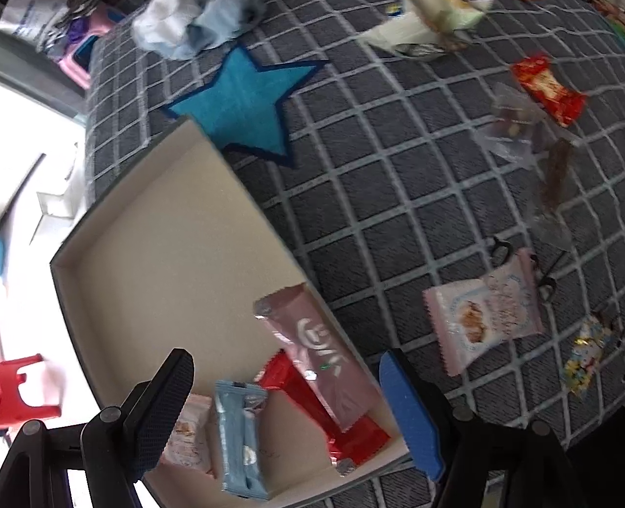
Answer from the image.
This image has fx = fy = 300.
Operator: What's the distance from my viewpoint to pixel (224,169) in millimeters?
Robot: Estimated at 221 millimeters.
Operator: Locate the shallow grey cardboard tray and estimate the distance from the camera (millimeters). Don't guess: give 'absent' if it isn't shown.
Robot: (137,196), 232 millimeters
